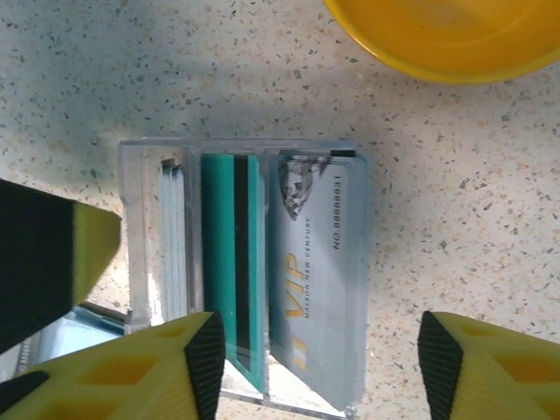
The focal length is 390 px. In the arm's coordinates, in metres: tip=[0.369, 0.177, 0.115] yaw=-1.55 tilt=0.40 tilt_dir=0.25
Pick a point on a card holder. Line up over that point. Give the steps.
Card holder: pixel (232, 218)
Where the gripper would land: (333, 275)
Offset right in the picture: about -0.041 m
Offset up in the picture: about 0.019 m
Picture right, in the arm's axes = (cos(yaw), sin(yaw)) = (cos(-1.55), sin(-1.55)) = (0.021, -1.000)
Picture up, in the arm's axes = (-sin(yaw), cos(yaw)) = (1.000, 0.021)
Move = offset right * picture right + offset up * picture up = -0.041 * (0.021, -1.000) + 0.019 * (1.000, 0.021) = (0.018, 0.041) m
Target = tip + move = (0.369, 0.177) + (0.018, 0.041) = (0.387, 0.218) m
Distance to move = sqrt(0.018^2 + 0.041^2) = 0.045 m
Lined up to begin with (within 0.02 m)? 0.045 >= 0.02, so no
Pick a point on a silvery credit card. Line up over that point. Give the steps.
Silvery credit card: pixel (310, 324)
Where the gripper would land: (333, 275)
Offset right in the picture: about -0.009 m
Offset up in the picture: about -0.020 m
Picture right, in the arm's axes = (cos(yaw), sin(yaw)) = (cos(-1.55), sin(-1.55)) = (0.021, -1.000)
Picture up, in the arm's axes = (-sin(yaw), cos(yaw)) = (1.000, 0.021)
Move = offset right * picture right + offset up * picture up = -0.009 * (0.021, -1.000) + (-0.020) * (1.000, 0.021) = (-0.020, 0.009) m
Target = tip + move = (0.369, 0.177) + (-0.020, 0.009) = (0.349, 0.186) m
Distance to move = sqrt((-0.020)^2 + 0.009^2) = 0.022 m
Lined up to begin with (within 0.02 m)? 0.022 >= 0.02, so no
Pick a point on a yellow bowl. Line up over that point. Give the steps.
Yellow bowl: pixel (444, 14)
Where the gripper would land: (333, 275)
Offset right in the picture: about 0.048 m
Offset up in the picture: about 0.107 m
Picture right, in the arm's axes = (cos(yaw), sin(yaw)) = (cos(-1.55), sin(-1.55)) = (0.021, -1.000)
Picture up, in the arm's axes = (-sin(yaw), cos(yaw)) = (1.000, 0.021)
Move = offset right * picture right + offset up * picture up = 0.048 * (0.021, -1.000) + 0.107 * (1.000, 0.021) = (0.108, -0.046) m
Target = tip + move = (0.369, 0.177) + (0.108, -0.046) = (0.477, 0.131) m
Distance to move = sqrt(0.108^2 + (-0.046)^2) = 0.117 m
Lined up to begin with (within 0.02 m)? 0.117 >= 0.02, so no
